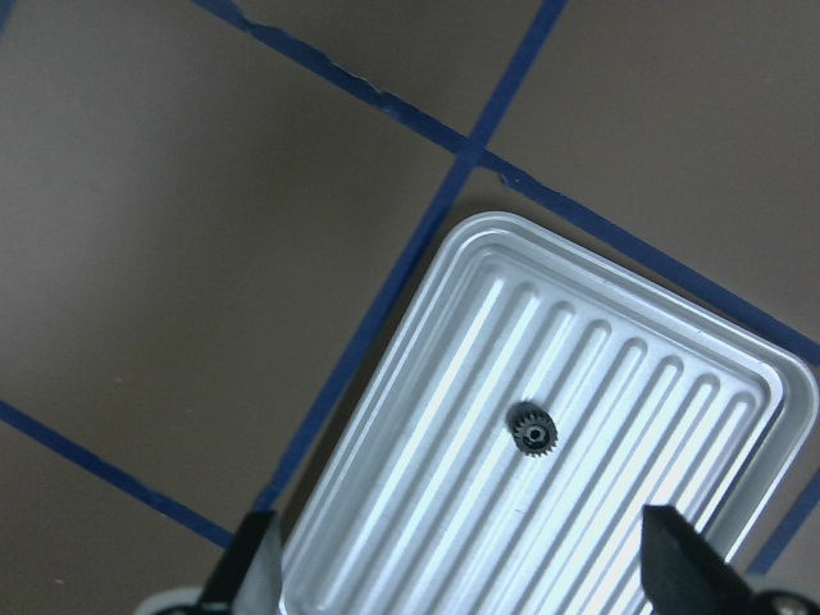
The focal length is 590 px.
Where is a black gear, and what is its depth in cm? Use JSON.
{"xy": [533, 429], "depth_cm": 29.3}
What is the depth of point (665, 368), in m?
0.291
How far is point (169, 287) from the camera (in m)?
0.302
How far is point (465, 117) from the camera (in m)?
0.284
